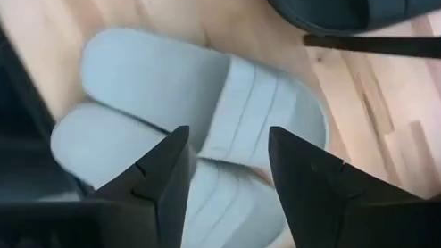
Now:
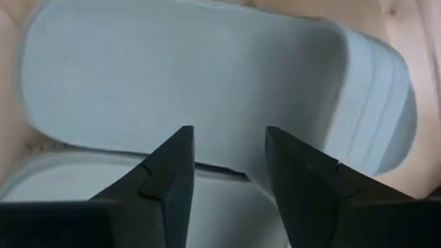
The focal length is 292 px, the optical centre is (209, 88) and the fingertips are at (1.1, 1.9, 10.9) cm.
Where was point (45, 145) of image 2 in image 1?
[88, 100]
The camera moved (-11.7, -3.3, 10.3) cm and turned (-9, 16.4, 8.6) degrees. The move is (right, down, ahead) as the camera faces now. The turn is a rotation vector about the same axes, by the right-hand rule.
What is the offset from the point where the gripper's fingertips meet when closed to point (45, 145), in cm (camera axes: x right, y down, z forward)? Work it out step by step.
Match in image 1: (88, 100)
Lens distortion: small
Corrected for the turn = (88, 100) rotated by (9, -16.4, -8.6) degrees = (-26, 80)
Parallax in x = -26 − 45 = -71 px
Pixels from centre = -26 − 209 = -235 px
Depth = (focal length × move right − pixels from centre × move ahead) / parallax = (292 × (-11.7) − (-235) × 10.3) / (-71) = (-3416.4 − (-2420.5)) / (-71) = -995.9 / (-71) = 14.0 cm
Right of the camera = (x − centre x) × depth / focal length = (45 − 209) × 14.0 / 292 = -7.9 cm
Down from the camera = (y − centre y) × depth / focal length = (145 − 88) × 14.0 / 292 = 2.7 cm
Offset = (right, down, depth) − fingertips = (-7.9, 2.7, 14.0) − (1.1, 1.9, 10.9) = (-9.0, 0.8, 3.1) cm
Is that point where the fingertips would close? no
